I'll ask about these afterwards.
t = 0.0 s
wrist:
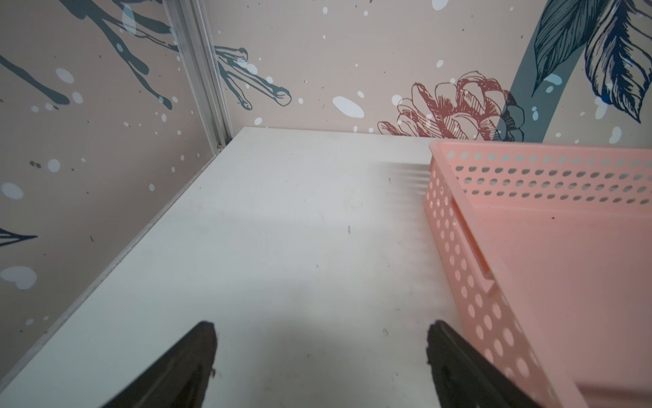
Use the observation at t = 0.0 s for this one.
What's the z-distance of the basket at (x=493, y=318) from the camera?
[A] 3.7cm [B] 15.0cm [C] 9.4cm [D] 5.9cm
[B]
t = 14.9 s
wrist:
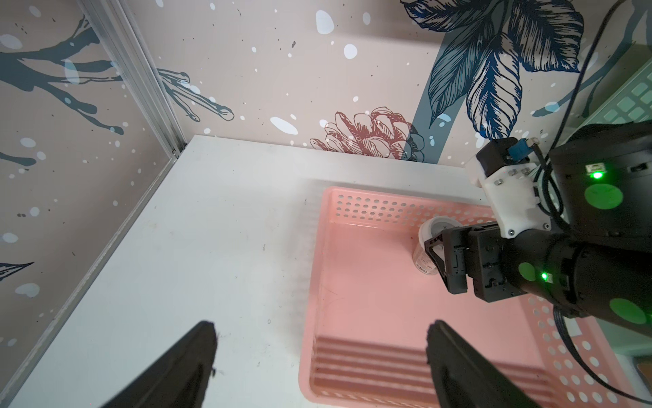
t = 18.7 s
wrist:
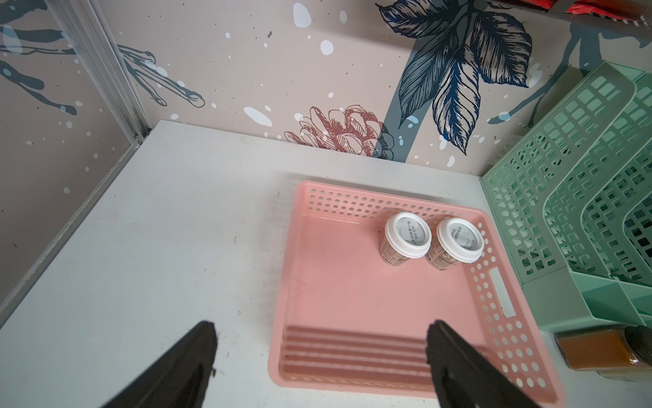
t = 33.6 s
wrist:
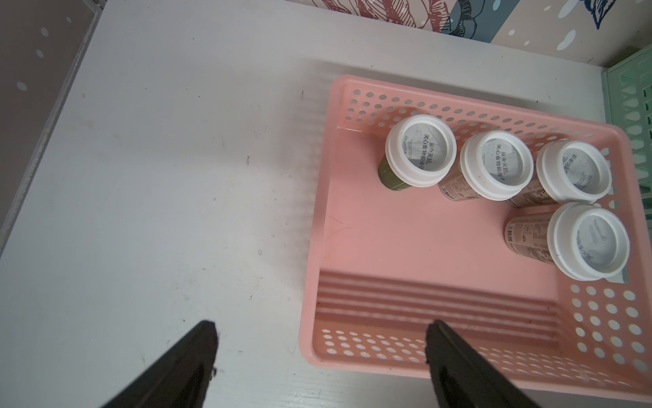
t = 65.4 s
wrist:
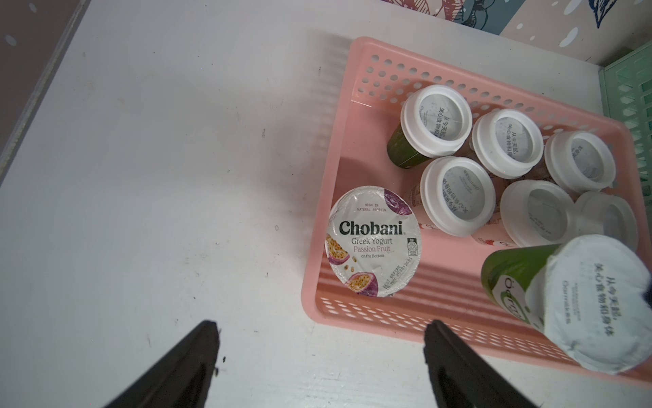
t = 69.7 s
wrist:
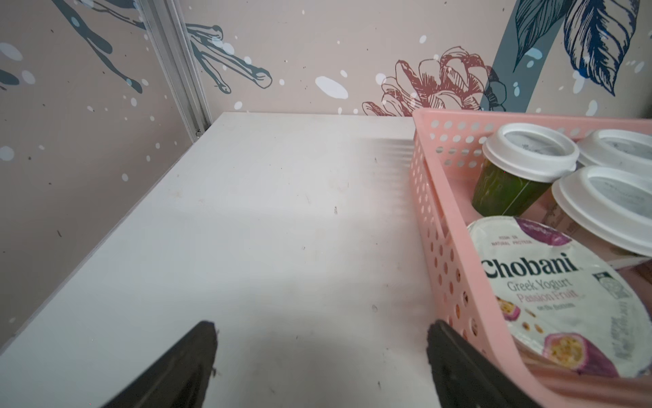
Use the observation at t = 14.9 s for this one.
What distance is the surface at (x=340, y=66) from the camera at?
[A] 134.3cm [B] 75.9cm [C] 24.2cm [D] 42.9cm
[D]
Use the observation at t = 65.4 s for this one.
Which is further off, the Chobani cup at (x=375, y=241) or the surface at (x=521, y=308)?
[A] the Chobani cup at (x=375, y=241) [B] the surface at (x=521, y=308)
[A]
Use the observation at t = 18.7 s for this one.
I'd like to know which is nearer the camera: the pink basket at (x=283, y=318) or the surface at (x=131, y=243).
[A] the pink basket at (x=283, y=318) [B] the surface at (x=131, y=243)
[A]
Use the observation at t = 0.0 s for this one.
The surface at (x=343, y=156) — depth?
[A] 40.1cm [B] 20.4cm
[A]
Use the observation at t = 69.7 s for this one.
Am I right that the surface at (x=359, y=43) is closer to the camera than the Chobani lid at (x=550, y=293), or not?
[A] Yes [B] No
[B]
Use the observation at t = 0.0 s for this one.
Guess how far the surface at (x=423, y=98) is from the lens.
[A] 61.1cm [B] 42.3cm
[B]
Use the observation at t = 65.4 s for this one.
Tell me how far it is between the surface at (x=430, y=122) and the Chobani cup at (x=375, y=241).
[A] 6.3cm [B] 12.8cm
[B]
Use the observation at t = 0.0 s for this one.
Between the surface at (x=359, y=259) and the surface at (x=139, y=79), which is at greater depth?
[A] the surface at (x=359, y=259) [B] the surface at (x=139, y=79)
[B]
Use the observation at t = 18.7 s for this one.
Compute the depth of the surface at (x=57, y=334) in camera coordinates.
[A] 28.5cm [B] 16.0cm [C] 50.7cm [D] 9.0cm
[A]
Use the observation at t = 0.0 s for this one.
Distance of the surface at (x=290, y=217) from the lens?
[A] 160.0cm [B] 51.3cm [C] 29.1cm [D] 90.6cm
[C]
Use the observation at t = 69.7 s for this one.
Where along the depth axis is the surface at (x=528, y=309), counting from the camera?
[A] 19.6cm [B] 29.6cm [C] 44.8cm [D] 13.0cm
[D]
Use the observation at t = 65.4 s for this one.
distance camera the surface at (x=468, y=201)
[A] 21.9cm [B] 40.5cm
[A]
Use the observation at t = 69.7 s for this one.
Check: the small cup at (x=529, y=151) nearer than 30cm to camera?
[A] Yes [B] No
[A]
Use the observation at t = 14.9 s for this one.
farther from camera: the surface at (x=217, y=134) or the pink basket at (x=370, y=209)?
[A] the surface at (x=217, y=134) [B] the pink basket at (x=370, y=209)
[A]
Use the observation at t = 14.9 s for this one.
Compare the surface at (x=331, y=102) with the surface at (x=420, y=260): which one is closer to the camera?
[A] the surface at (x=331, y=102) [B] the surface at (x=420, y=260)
[B]
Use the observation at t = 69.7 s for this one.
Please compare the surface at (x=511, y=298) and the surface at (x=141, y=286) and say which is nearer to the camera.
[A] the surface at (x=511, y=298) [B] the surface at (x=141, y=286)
[A]
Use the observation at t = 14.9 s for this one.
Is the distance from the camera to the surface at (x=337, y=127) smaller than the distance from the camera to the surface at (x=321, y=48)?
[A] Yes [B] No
[B]
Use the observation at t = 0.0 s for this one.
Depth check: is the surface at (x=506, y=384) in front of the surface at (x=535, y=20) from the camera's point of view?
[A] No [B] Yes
[B]
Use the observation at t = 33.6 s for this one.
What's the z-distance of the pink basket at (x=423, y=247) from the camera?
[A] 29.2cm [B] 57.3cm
[A]
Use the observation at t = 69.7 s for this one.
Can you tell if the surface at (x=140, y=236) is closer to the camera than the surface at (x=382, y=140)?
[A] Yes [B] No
[A]
